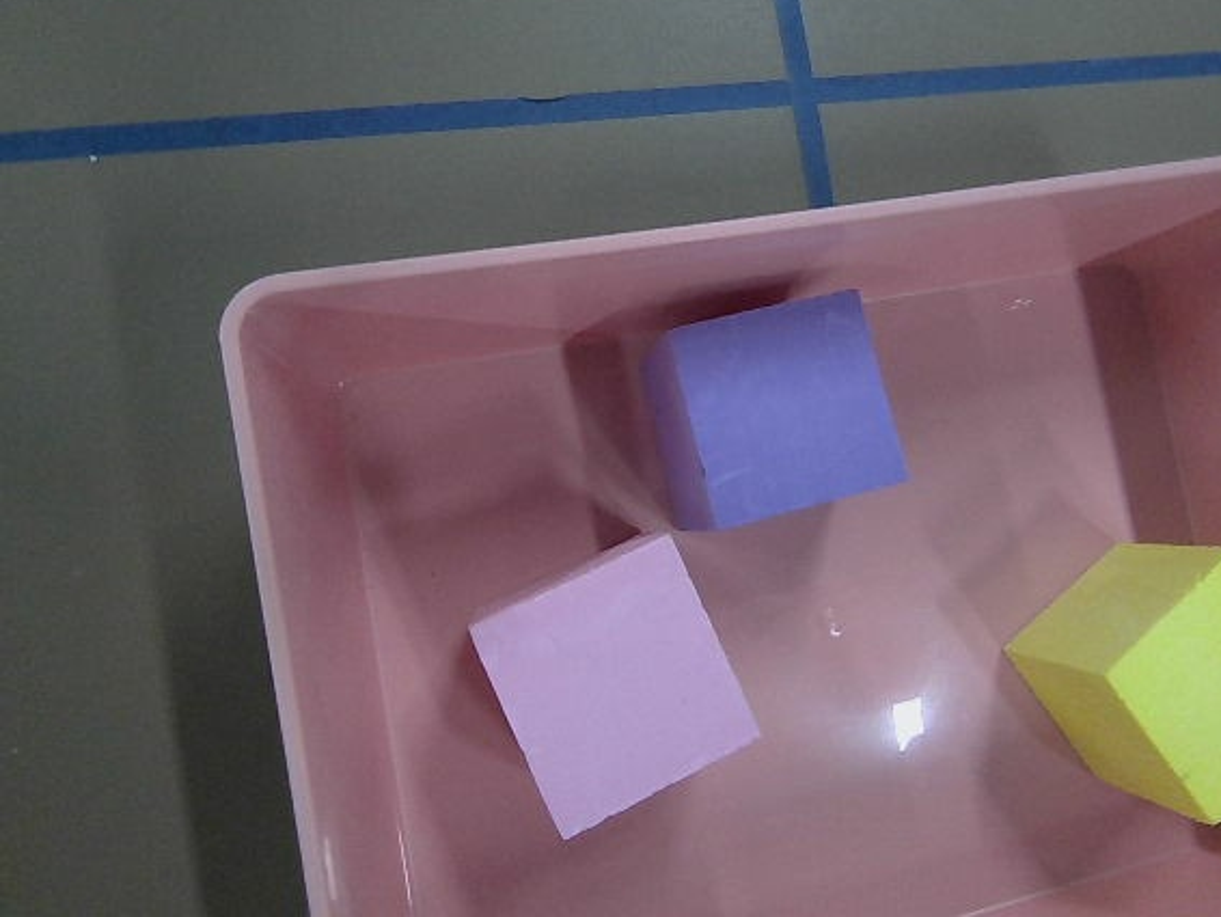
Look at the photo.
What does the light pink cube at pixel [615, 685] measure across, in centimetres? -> Close to 6 centimetres.
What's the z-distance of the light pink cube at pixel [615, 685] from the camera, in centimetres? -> 28 centimetres from the camera.
